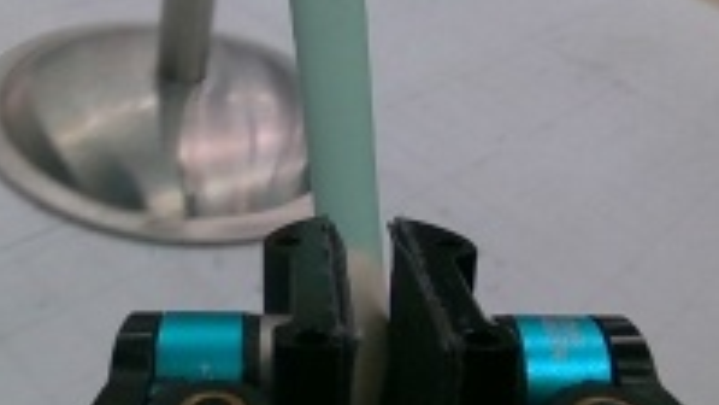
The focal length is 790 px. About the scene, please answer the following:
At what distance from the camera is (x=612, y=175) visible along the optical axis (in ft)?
1.137

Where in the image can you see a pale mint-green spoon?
(330, 48)

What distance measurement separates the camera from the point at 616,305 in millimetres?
277

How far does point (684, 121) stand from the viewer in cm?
40.7

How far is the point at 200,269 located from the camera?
9.44 inches

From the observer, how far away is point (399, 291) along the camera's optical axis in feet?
0.313

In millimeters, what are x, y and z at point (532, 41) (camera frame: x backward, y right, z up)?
(-442, 93, 87)

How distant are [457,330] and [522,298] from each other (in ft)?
0.635

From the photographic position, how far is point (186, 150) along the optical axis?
0.276 m

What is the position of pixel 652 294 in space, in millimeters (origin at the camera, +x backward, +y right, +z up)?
(-287, 103, -33)

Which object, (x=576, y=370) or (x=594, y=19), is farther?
(x=594, y=19)

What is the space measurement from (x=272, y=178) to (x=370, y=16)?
0.557 ft

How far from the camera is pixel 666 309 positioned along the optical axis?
0.926ft

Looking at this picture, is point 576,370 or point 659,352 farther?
point 659,352

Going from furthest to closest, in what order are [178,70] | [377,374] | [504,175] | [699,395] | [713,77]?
[713,77]
[504,175]
[178,70]
[699,395]
[377,374]

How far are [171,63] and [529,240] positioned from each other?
14.5cm

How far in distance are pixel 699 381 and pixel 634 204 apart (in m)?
0.095

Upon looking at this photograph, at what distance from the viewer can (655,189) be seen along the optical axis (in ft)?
1.136
